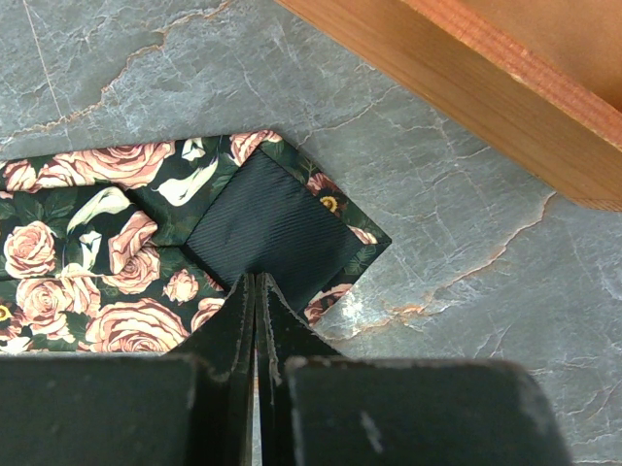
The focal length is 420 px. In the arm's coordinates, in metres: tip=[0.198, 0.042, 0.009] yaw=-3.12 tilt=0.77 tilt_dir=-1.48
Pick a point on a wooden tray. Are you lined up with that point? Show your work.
Wooden tray: at (546, 72)
Going straight down, the gripper lands at: (256, 278)
Offset right in the image: about 0.070 m
Offset up in the image: about 0.058 m
Image right, in the arm's axes = (cos(yaw), sin(yaw)) = (cos(-3.12), sin(-3.12)) = (-1.000, -0.022)
Image up, in the arm's axes = (-sin(yaw), cos(yaw)) = (0.022, -1.000)
Move = offset right * image right + offset up * image up = 0.070 * (-1.000, -0.022) + 0.058 * (0.022, -1.000) = (-0.069, -0.060) m
Target = tip + move = (0.198, 0.042) + (-0.069, -0.060) = (0.129, -0.018) m
Distance to move = sqrt((-0.069)^2 + (-0.060)^2) = 0.091 m
Lined up (within 0.02 m)? 0.091 >= 0.02, so no
